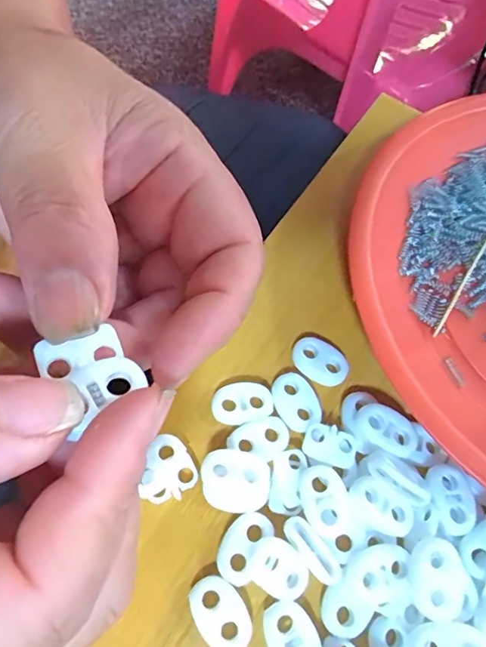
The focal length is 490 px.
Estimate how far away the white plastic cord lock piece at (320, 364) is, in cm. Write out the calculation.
Opposite edges: (294, 344), (345, 379)
Real size ≈ 2.4 cm
Size in pixels = √((345 - 294)² + (379 - 344)²) = 62 px
Distance from the camera = focal length · real size / size in pixels = 490 · 2.4 / 62 = 19.0 cm
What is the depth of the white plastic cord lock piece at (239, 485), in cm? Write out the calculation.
Opposite edges: (200, 479), (270, 479)
Real size ≈ 2.3 cm
Size in pixels = 270 - 200 = 70 px
Distance from the camera = focal length · real size / size in pixels = 490 · 2.3 / 70 = 16.1 cm
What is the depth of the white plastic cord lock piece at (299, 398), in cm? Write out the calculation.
Opposite edges: (279, 375), (311, 424)
Real size ≈ 2.1 cm
Size in pixels = √((311 - 279)² + (424 - 375)²) = 59 px
Distance from the camera = focal length · real size / size in pixels = 490 · 2.1 / 59 = 17.4 cm
